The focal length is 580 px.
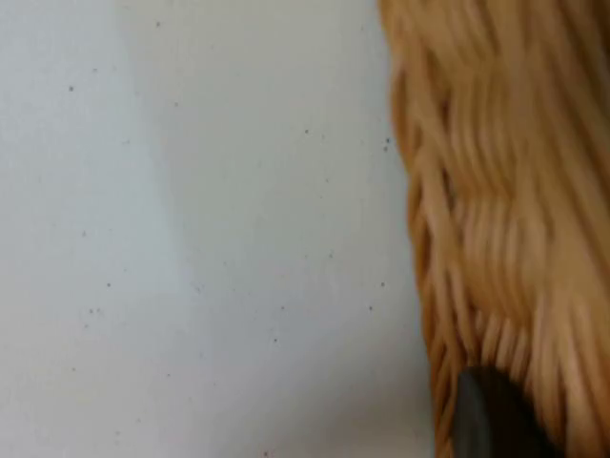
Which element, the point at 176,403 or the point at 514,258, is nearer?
the point at 514,258

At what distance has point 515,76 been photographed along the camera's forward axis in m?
0.11

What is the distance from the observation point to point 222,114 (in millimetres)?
131

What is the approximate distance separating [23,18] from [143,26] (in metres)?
0.02

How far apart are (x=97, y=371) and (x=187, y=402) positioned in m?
0.02

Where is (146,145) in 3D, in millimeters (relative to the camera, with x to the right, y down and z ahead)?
(-34, -20, 124)

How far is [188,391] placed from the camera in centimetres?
13.1

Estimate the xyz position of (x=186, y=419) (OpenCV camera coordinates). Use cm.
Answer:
(-2.7, 4.0, 13.1)

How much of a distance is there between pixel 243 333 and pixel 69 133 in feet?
0.19

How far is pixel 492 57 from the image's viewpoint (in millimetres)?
110

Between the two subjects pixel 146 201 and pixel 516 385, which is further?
pixel 146 201

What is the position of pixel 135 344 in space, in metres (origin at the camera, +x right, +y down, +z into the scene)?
(-0.036, 0.022, 0.124)

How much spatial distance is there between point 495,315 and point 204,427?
68mm

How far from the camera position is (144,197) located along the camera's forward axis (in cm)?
12.4

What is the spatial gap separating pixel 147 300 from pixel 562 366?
0.08 m

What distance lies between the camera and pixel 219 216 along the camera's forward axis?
13.2cm

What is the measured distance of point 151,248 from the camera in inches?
4.93

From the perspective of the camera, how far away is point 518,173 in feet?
0.35

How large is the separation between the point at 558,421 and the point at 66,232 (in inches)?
3.84

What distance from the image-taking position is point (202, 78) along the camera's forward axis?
0.13m
